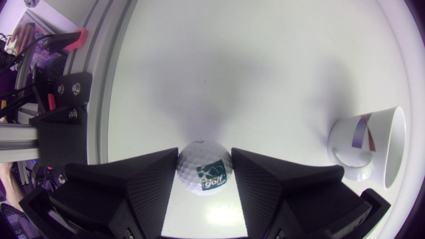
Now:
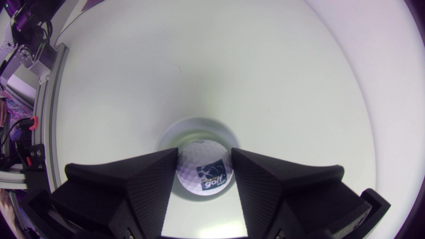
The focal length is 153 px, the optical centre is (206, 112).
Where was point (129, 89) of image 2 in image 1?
[283, 33]
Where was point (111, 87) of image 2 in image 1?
[252, 19]
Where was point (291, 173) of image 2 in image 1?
on the gripper
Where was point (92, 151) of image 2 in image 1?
[208, 103]
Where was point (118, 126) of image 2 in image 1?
[268, 75]
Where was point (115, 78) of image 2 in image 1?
[258, 11]
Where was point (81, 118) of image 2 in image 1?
[189, 44]
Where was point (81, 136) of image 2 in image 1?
[183, 72]
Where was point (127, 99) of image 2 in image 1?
[282, 44]
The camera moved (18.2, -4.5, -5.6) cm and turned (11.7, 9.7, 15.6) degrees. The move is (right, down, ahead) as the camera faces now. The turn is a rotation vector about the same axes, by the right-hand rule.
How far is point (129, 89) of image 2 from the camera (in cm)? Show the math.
Same point in image 1: (283, 33)
Lens distortion: too large to triangulate
Estimated depth ≈ 24.8 cm
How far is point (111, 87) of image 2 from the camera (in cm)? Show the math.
Same point in image 1: (252, 19)
Lens distortion: too large to triangulate
Estimated depth ≈ 24.7 cm
